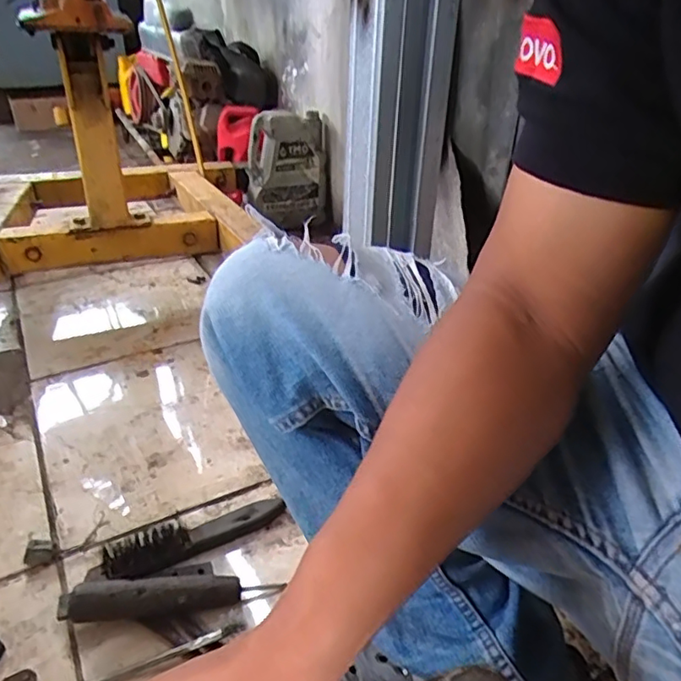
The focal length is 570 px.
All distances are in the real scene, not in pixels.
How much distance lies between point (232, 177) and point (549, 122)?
55.33 inches

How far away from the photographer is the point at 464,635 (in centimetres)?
43.3

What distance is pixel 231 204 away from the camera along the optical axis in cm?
126.7

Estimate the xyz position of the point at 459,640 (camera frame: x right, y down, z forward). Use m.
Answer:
(0.090, 0.227, 0.431)

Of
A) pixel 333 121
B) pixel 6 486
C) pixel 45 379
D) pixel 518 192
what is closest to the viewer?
pixel 518 192

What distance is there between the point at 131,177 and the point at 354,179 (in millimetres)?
844

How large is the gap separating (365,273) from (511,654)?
0.953 ft

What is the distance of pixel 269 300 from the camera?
0.39m

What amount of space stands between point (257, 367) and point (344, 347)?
60 millimetres

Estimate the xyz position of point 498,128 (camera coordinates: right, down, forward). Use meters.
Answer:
(0.322, -0.430, 1.159)

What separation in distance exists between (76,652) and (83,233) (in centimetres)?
78.8

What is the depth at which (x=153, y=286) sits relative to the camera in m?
1.26

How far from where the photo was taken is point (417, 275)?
409 millimetres

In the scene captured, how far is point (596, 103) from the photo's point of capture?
253mm

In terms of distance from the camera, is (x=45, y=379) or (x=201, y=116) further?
(x=201, y=116)

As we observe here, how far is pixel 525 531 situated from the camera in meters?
0.34

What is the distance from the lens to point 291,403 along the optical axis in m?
0.38

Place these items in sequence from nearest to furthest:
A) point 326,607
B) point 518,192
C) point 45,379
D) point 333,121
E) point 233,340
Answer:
point 326,607, point 518,192, point 233,340, point 45,379, point 333,121

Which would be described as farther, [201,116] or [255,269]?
[201,116]

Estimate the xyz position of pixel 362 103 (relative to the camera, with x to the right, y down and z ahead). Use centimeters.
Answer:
(2.8, -31.2, 75.3)

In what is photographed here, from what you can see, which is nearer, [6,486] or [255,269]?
[255,269]

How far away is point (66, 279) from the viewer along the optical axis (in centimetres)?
124.9

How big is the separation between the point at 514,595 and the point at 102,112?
1.05 m
